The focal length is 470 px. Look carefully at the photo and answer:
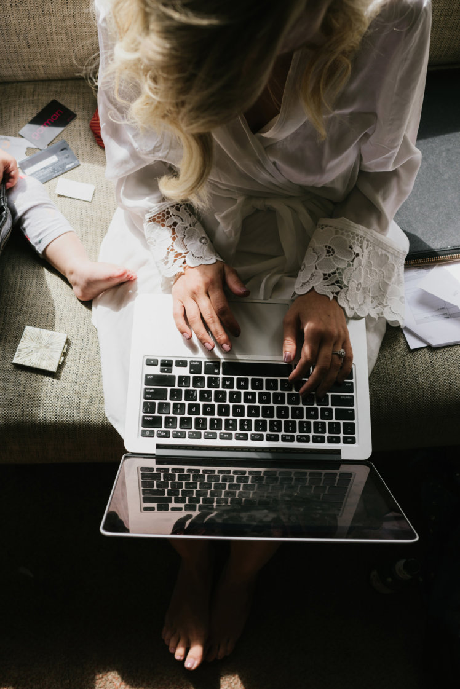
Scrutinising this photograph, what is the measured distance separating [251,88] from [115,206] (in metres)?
0.72

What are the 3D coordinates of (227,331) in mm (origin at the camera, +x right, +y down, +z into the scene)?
(-5, -25, 906)

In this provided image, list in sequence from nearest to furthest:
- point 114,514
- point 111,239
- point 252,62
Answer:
point 252,62 < point 114,514 < point 111,239

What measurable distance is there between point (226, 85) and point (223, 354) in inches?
18.9

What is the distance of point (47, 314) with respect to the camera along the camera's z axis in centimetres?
104

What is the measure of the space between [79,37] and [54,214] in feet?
1.69

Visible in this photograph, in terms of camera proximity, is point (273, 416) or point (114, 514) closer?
point (114, 514)

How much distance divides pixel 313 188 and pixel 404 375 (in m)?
0.43

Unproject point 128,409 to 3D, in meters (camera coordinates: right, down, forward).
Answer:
(-0.18, 0.12, 0.86)

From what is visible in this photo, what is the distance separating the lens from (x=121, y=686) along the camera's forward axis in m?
1.10

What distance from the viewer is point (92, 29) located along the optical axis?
1.21 meters

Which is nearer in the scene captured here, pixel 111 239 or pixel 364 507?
pixel 364 507

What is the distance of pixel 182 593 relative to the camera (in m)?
1.14

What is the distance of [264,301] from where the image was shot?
93 cm

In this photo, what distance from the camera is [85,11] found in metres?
1.18

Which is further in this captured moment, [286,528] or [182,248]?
[182,248]

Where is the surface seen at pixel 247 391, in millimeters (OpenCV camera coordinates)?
(33, 88, 879)

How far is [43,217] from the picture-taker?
3.52 feet

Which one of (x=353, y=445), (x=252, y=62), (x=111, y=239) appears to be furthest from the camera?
(x=111, y=239)

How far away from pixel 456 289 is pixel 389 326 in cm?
19

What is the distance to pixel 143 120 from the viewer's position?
2.12ft

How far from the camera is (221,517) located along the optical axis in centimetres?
72

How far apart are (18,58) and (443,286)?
4.06 ft
